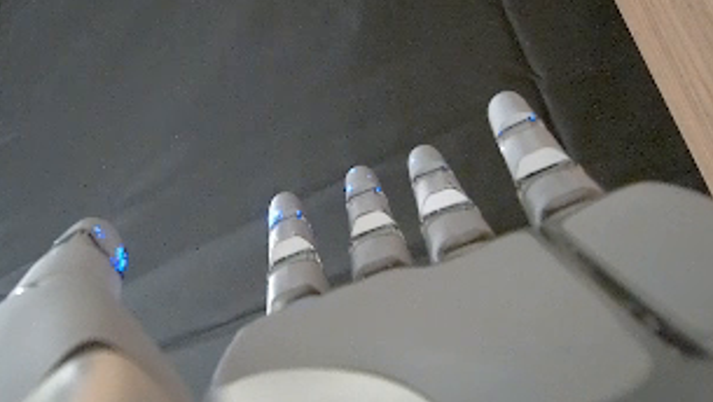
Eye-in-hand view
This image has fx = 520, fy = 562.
estimated 3D distance, pixel (54, 190) to pixel (82, 80) (centimetres)	15.1
true distance pixel (688, 164) to pixel (412, 143) (centimetres)	22.9
pixel (82, 80) distance to camera (centimetres)	70.4
proximity winner pixel (12, 57) vs pixel (54, 190)	pixel (54, 190)
pixel (421, 38) / pixel (12, 57) distance (centimetres)	67.4
